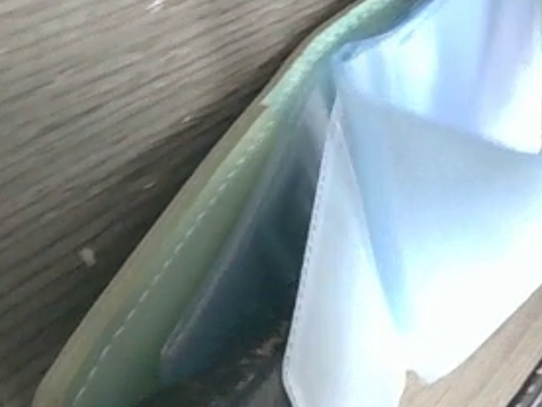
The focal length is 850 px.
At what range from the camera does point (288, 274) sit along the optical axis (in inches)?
6.39

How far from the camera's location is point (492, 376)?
0.29 meters

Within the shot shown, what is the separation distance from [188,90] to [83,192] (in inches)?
0.86

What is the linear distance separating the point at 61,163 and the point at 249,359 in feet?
0.12

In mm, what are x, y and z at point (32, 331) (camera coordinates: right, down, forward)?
(-31, 18, 127)

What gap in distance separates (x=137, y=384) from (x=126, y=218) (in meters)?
0.03

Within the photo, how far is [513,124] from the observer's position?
0.21 meters

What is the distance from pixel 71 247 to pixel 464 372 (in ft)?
0.57

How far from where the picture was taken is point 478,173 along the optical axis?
15.2cm

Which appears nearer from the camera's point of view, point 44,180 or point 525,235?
point 44,180

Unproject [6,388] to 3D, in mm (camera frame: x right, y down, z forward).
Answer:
(-35, 25, 127)

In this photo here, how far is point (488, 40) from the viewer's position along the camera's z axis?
7.16 inches

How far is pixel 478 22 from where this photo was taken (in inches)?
6.93

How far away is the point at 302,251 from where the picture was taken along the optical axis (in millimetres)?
163

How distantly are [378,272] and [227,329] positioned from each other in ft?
0.12

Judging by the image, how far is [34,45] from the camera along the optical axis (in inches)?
4.43

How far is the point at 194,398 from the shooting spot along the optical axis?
10.2 centimetres

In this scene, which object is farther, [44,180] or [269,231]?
[269,231]

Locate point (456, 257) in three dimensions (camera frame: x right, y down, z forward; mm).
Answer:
(36, 11, 163)

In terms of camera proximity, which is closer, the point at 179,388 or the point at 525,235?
the point at 179,388

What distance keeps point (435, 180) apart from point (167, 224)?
5.0 centimetres
